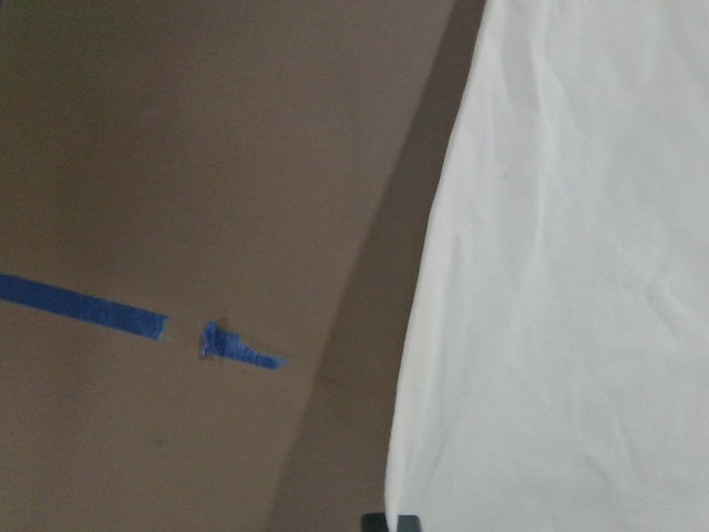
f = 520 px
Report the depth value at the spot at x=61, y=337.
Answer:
7.8 inches.
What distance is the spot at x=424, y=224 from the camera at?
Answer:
7.8 inches.
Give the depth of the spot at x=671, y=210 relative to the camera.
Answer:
7.9 inches.
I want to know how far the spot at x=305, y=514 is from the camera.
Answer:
8.0 inches.
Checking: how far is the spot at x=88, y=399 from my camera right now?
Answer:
7.8 inches.
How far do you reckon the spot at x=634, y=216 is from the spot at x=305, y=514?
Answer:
6.8 inches.
